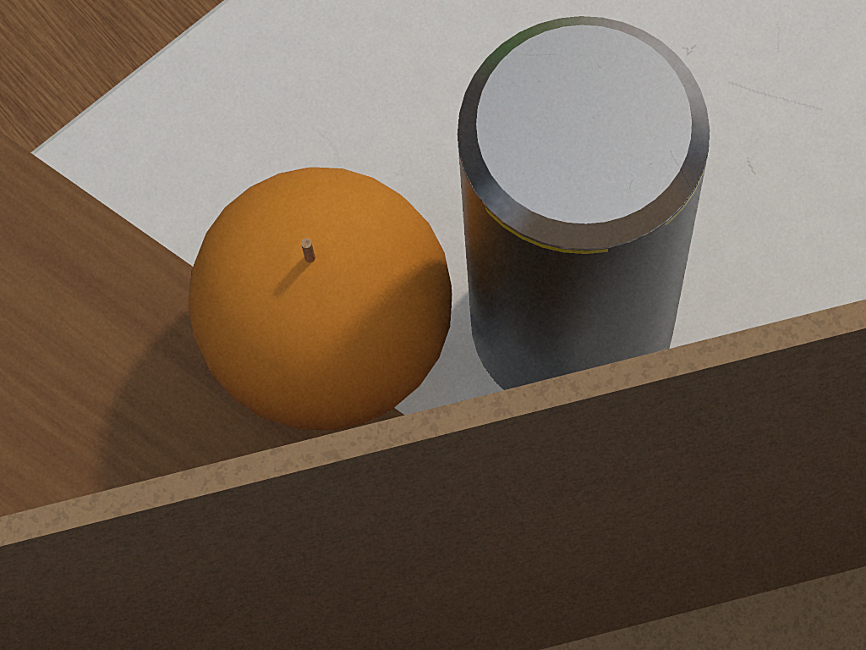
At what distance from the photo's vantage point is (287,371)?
555 millimetres

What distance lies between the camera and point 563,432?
1.282 feet

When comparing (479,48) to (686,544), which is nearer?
(686,544)

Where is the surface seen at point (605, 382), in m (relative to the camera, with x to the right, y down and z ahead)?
(0.028, 0.009, 0.375)

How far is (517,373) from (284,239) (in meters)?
0.069

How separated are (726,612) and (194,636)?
167 mm

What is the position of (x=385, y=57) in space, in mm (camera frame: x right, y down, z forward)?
(-13, -74, 636)

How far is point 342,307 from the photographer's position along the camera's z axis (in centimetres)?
55.1

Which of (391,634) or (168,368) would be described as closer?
(391,634)

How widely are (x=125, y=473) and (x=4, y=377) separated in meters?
0.042

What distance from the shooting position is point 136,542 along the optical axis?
38.9 centimetres

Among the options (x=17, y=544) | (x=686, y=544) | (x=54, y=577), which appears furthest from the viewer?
(x=686, y=544)

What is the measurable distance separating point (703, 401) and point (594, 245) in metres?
0.090

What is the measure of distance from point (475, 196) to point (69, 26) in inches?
34.12

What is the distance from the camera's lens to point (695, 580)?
544 mm

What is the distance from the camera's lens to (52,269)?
2.034 feet

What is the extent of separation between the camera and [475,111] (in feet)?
1.592

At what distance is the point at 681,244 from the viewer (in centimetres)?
50.9

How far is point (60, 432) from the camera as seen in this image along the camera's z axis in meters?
0.606

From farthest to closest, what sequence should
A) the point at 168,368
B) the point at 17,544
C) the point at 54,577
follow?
the point at 168,368, the point at 54,577, the point at 17,544

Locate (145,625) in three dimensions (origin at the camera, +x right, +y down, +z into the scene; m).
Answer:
(-0.056, 0.058, 0.447)

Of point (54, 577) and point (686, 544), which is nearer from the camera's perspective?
point (54, 577)

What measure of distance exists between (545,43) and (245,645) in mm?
142
